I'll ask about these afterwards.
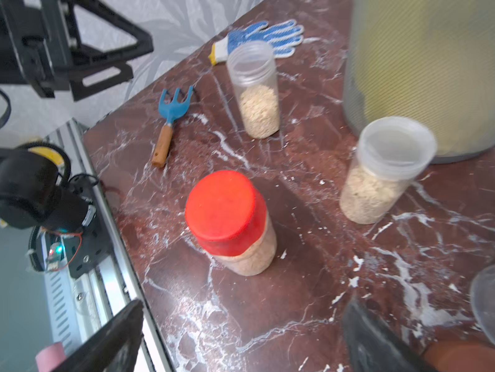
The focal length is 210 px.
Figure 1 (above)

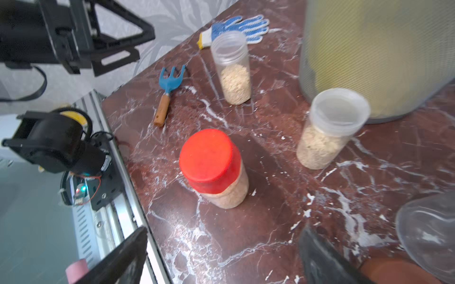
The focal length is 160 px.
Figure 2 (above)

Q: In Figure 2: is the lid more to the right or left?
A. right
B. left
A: A. right
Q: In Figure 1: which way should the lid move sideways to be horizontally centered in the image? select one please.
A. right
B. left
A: B. left
